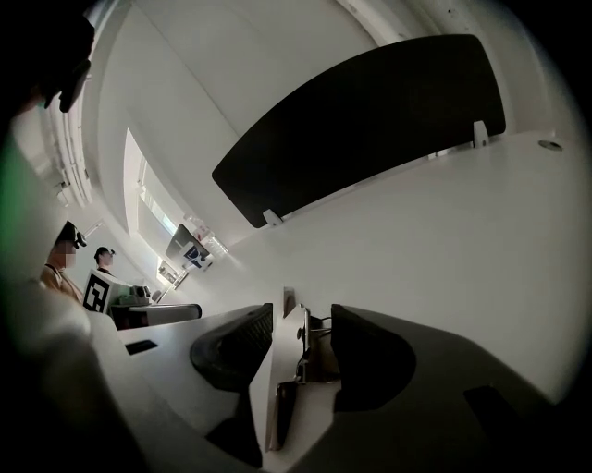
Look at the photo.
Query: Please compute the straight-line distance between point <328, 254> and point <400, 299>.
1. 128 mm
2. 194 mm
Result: 1
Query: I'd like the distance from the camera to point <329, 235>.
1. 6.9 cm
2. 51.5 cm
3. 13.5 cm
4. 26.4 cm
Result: 4
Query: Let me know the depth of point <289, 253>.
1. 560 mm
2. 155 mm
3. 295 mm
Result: 3
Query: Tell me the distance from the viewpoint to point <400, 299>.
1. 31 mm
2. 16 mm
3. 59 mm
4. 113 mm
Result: 4
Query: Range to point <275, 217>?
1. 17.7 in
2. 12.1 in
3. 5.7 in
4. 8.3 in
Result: 1
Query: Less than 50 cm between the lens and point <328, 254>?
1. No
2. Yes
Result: 2
